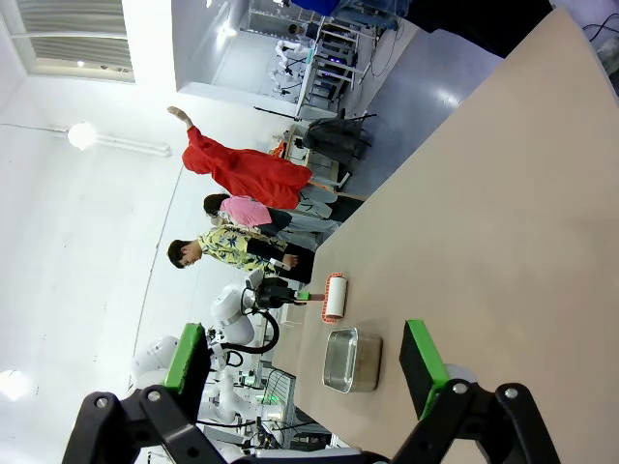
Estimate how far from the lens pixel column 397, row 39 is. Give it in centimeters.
338.7

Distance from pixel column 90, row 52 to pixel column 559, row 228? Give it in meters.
4.555

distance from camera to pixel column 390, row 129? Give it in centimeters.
311.6

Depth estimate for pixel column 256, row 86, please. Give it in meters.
4.251

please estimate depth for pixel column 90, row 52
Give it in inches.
123.0

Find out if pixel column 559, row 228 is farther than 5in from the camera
yes

